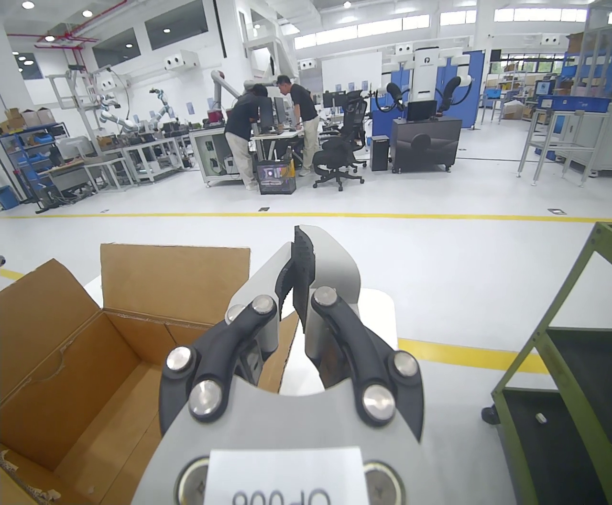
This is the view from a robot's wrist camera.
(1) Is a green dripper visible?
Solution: nope
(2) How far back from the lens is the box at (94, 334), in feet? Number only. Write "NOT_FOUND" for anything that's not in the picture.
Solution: 1.3
